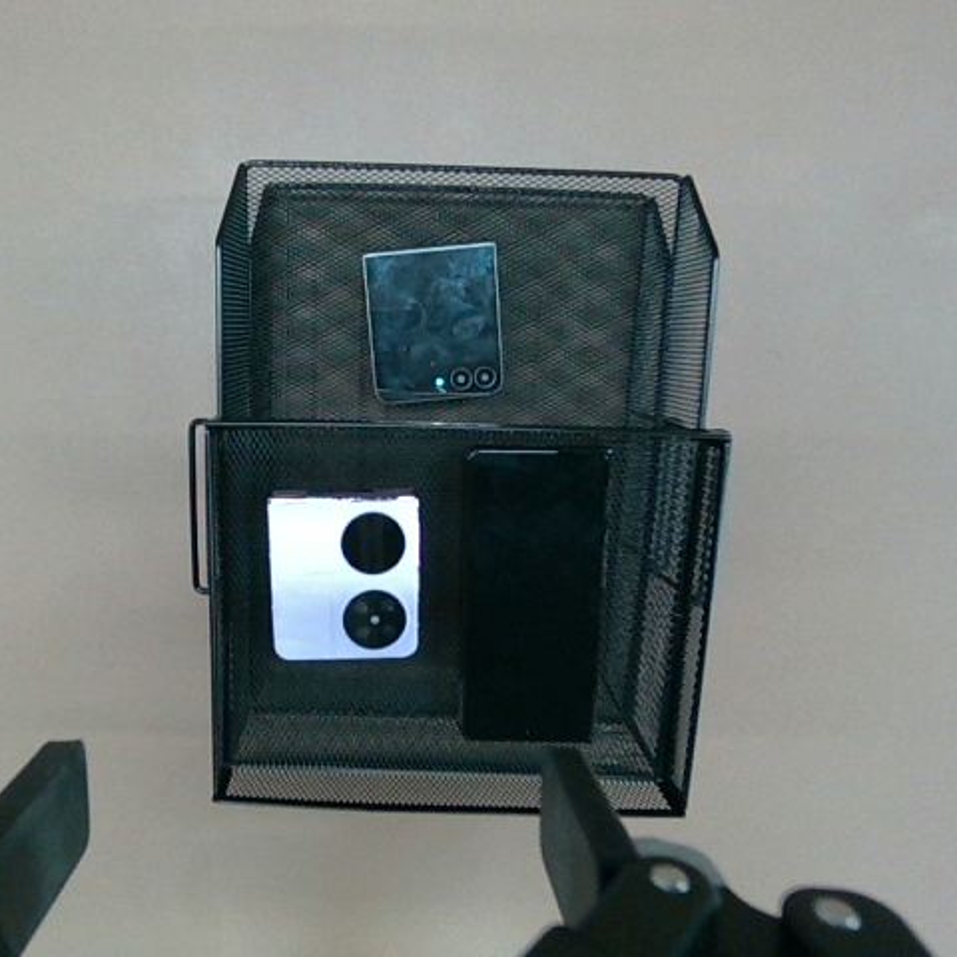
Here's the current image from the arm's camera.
> When the slab located at (535, 593) is pulled away from the lilac phone located at (345, 577), which side of the slab located at (535, 593) goes last, left or right?
Left.
> To crop this photo so the slab located at (535, 593) is cut out but the lilac phone located at (345, 577) stays in, which side should be trimmed: left or right?
Right.
